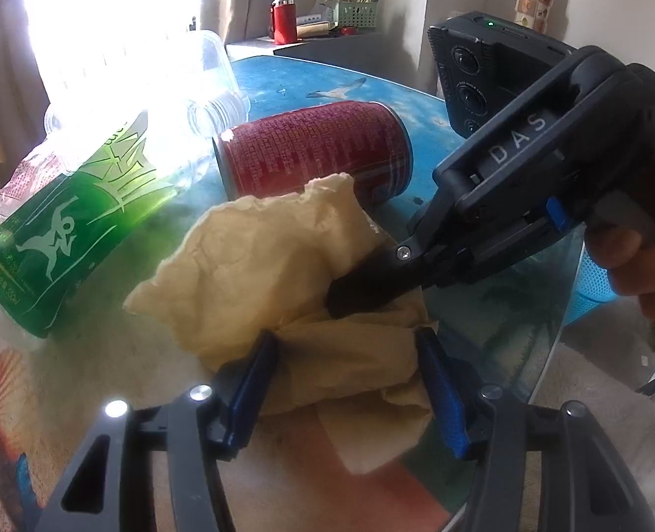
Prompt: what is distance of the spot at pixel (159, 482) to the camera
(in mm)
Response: Estimated at 86 millimeters.

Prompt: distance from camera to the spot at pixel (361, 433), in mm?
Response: About 103 millimeters from the camera.

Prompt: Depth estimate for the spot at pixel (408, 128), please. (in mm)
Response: That's 246 millimeters.

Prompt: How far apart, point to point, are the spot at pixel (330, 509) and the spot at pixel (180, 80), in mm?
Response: Just about 259 millimeters.

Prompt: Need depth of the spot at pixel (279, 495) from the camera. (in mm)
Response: That's 87 millimeters.

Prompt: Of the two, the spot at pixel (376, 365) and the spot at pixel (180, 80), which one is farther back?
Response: The spot at pixel (180, 80) is the farther one.

